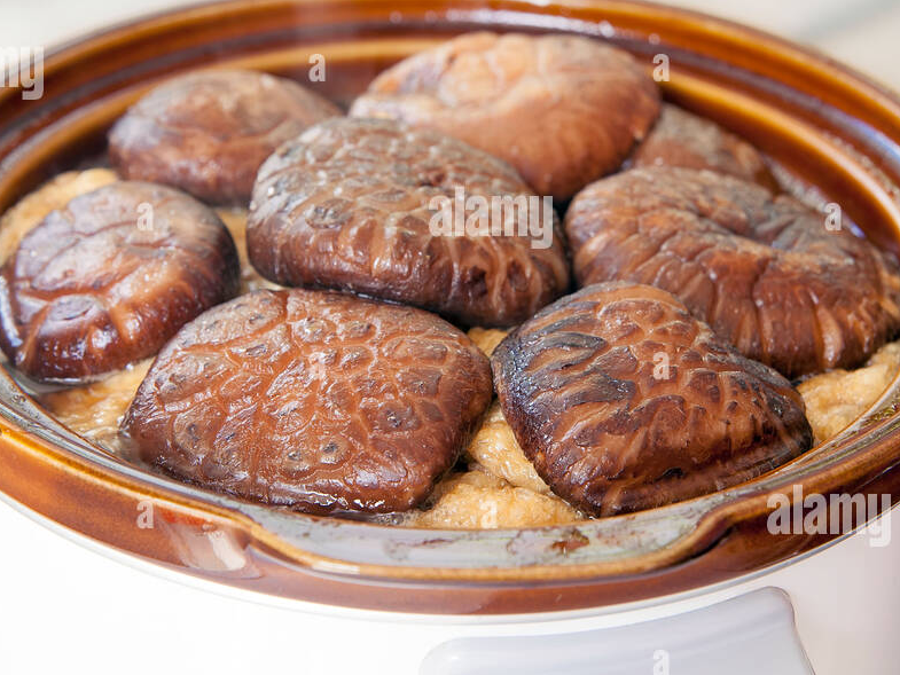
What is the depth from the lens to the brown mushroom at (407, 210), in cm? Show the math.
Opposite edges: (251, 191), (567, 262)
Actual size parallel to the image plane ≈ 7.8 cm
Size in pixels = √((567 − 251)² + (262 − 191)²) = 324 px
Focal length ≈ 2290 px
Distance from the camera = focal length × actual size ÷ size in pixels = 2290 × 7.8 ÷ 324 = 55.1 cm
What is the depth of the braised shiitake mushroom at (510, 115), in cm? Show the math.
Opposite edges: (396, 63), (627, 160)
Actual size parallel to the image plane ≈ 6.6 cm
Size in pixels = √((627 − 396)² + (160 − 63)²) = 251 px
Distance from the camera = focal length × actual size ÷ size in pixels = 2290 × 6.6 ÷ 251 = 60.2 cm
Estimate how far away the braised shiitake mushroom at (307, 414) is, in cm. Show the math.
Opposite edges: (149, 368), (474, 433)
Actual size parallel to the image plane ≈ 7.4 cm
Size in pixels = √((474 − 149)² + (433 − 368)²) = 331 px
Distance from the camera = focal length × actual size ÷ size in pixels = 2290 × 7.4 ÷ 331 = 51.2 cm
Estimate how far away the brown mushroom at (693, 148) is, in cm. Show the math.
Opposite edges: (625, 162), (779, 188)
Actual size parallel to the image plane ≈ 4.2 cm
Size in pixels = √((779 − 625)² + (188 − 162)²) = 156 px
Distance from the camera = focal length × actual size ÷ size in pixels = 2290 × 4.2 ÷ 156 = 61.7 cm
